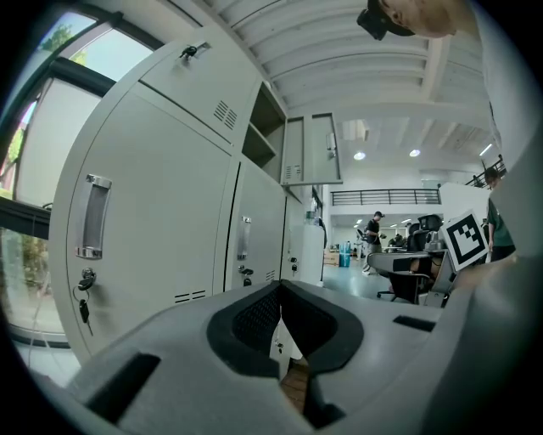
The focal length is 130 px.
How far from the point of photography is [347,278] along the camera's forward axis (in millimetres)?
2609

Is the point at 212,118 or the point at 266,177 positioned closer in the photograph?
the point at 212,118

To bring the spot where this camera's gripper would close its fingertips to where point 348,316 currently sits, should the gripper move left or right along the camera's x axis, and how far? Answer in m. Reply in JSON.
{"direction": "right", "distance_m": 0.031}

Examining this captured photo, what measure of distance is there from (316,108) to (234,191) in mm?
1749

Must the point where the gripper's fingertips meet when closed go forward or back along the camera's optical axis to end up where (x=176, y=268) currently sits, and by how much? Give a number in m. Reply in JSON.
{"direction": "forward", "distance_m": 0.075}

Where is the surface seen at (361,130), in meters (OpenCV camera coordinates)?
(3.173, -3.208, 3.656)

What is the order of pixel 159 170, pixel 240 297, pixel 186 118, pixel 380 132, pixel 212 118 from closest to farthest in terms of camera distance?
1. pixel 240 297
2. pixel 159 170
3. pixel 186 118
4. pixel 212 118
5. pixel 380 132

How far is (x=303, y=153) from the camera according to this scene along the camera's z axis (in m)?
0.543

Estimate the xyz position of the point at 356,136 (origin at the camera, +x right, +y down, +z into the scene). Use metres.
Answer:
(3.207, -3.178, 4.024)

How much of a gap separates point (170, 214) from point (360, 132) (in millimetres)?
5857

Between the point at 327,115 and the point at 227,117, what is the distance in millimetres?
552

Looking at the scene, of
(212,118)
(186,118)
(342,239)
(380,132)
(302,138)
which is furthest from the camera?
(342,239)

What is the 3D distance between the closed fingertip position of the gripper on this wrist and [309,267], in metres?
0.805

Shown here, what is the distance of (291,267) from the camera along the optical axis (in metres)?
0.582

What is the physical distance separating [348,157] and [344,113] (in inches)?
199.49

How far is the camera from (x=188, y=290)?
0.199 metres

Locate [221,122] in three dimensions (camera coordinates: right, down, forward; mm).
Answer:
(-130, -233, 261)

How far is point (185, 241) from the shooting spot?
203 mm

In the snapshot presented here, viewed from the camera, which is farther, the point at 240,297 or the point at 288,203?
the point at 288,203

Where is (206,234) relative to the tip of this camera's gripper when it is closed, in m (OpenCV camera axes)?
(-0.146, -0.020, 0.132)

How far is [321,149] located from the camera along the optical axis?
0.516 meters

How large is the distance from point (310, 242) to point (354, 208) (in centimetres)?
537.1

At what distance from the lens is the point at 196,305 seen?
2.54 inches

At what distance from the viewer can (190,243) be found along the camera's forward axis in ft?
0.695

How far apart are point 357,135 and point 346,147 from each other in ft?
2.423

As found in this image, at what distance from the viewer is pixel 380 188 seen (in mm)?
4773

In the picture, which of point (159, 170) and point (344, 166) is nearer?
point (159, 170)
